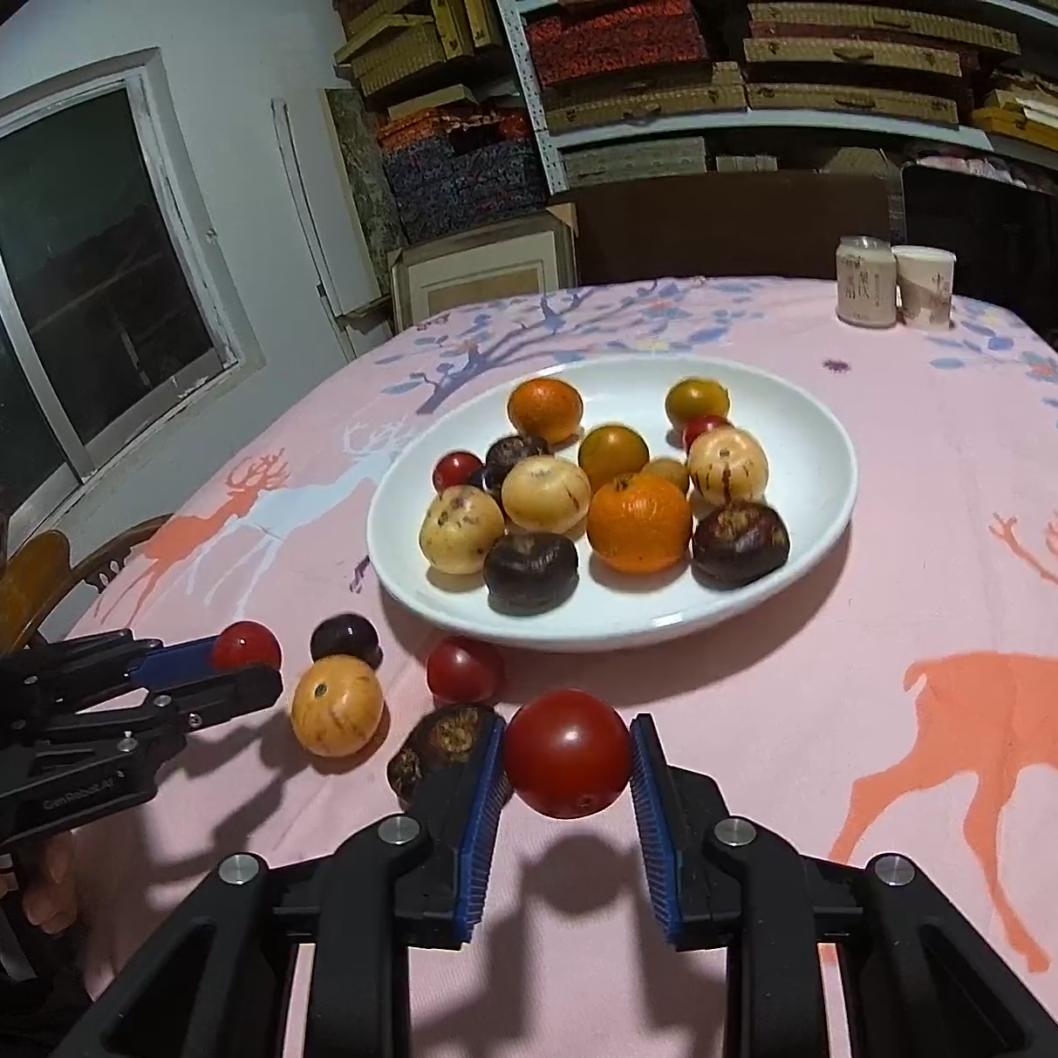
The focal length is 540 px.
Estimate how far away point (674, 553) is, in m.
0.22
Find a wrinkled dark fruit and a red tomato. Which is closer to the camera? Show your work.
Wrinkled dark fruit: at (741, 541), depth ≈ 21.1 cm
Red tomato: at (567, 754), depth ≈ 10.7 cm
Comparison: 10.7 < 21.1
Closer to the camera: red tomato
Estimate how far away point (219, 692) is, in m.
0.16
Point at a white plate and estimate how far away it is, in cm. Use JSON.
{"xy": [805, 481], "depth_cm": 25.3}
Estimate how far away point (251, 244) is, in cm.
108.0
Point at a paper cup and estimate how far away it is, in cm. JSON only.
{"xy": [925, 269], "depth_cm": 37.2}
